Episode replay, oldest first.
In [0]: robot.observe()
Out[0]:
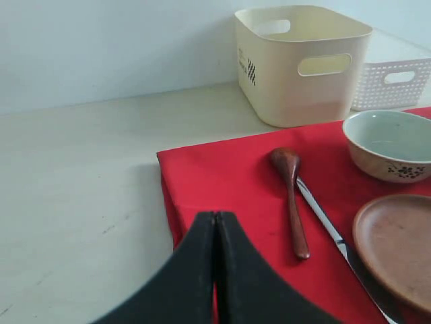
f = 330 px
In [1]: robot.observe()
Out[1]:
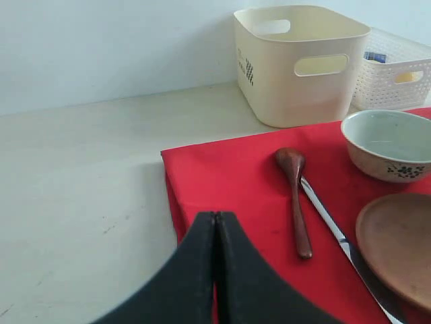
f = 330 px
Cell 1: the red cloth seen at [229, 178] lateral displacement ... Right by 0.7 inches
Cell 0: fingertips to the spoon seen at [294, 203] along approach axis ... 8.8 inches
